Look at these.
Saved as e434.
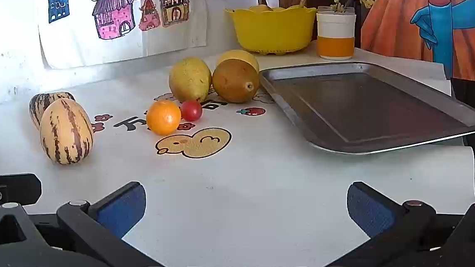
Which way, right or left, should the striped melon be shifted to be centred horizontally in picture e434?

right

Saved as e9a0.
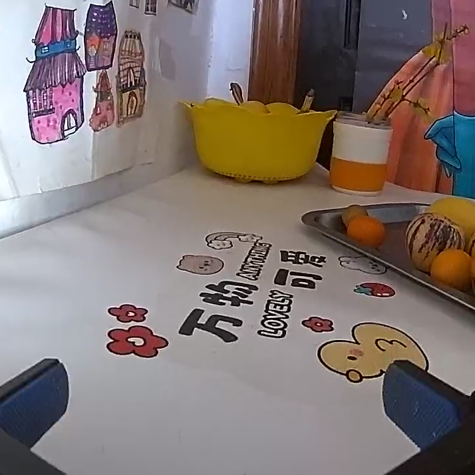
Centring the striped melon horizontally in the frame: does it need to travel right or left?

left

